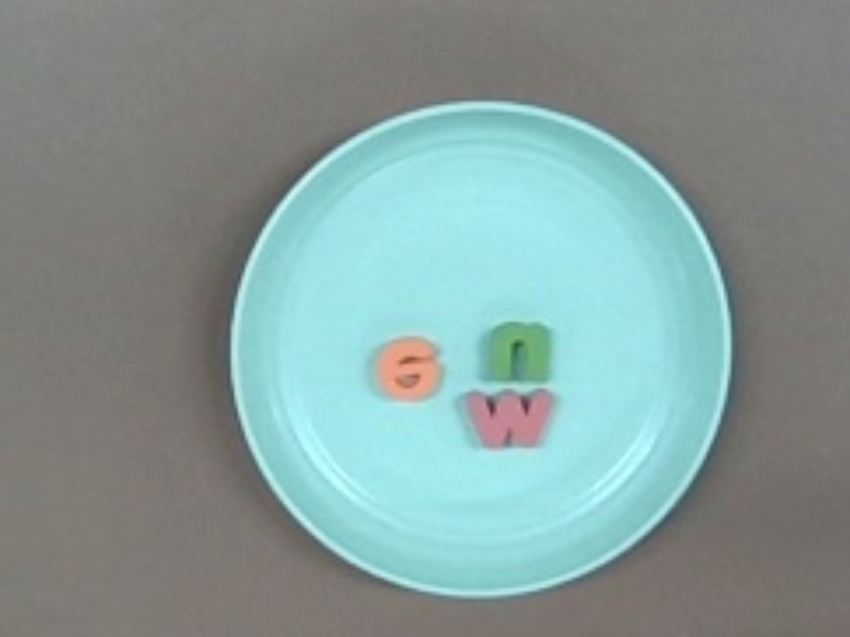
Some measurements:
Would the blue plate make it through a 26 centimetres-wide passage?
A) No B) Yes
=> B)
